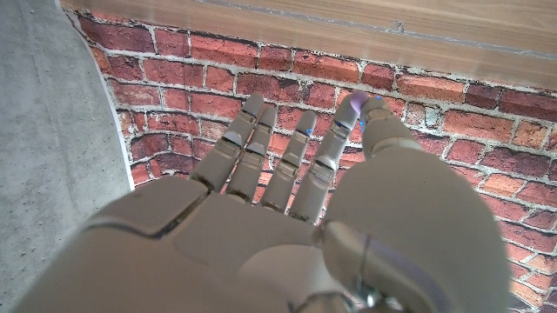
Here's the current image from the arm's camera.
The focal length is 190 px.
> The surface at <407, 68> or the surface at <163, 141>, farther from camera?
The surface at <163, 141>.
> What's the z-distance of the brick wall near <487, 130> from the camera?
52cm.
> How far does the surface at <141, 45> lie from the point of view of this shot?
54cm.
> is the surface at <280, 45> closer than 100cm to the camera
Write 1 for yes and 0 for no.
1
